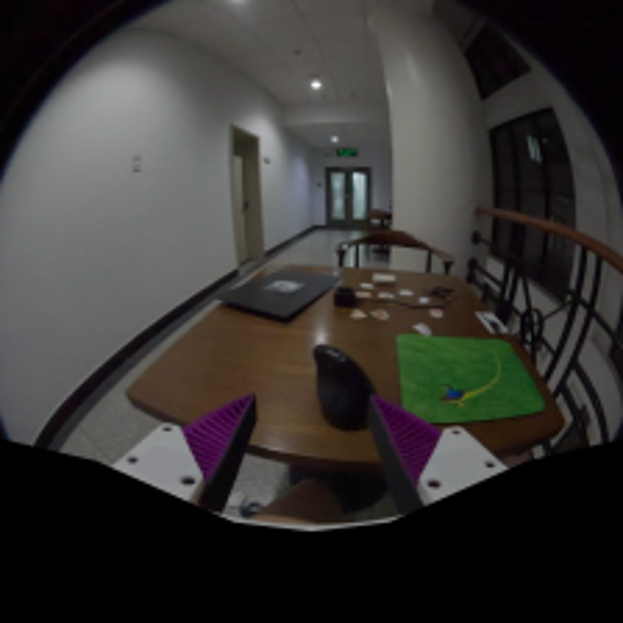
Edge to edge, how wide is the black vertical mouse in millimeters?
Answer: Around 60 millimetres across.
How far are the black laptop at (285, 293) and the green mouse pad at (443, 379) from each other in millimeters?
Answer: Approximately 426 millimetres.
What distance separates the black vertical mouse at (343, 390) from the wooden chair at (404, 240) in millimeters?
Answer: Just about 1356 millimetres.
